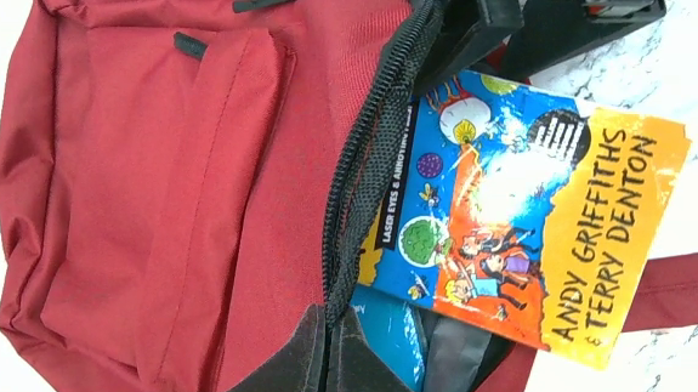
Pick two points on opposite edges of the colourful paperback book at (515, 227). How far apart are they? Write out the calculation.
Actual span: about 12.9 cm
Edges: (481, 327), (560, 96)
Span in pixels = sqrt((560 - 481)^2 + (327 - 96)^2) = 244 px
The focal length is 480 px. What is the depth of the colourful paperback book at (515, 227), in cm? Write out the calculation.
Distance = focal length * actual span / span in pixels = 480 * 12.9 / 244 = 25.4 cm
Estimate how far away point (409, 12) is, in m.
0.208
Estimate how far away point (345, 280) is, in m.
0.140
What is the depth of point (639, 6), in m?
0.207
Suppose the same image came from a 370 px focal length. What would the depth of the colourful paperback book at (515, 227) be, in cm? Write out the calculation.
Distance = focal length * actual span / span in pixels = 370 * 12.9 / 244 = 19.6 cm
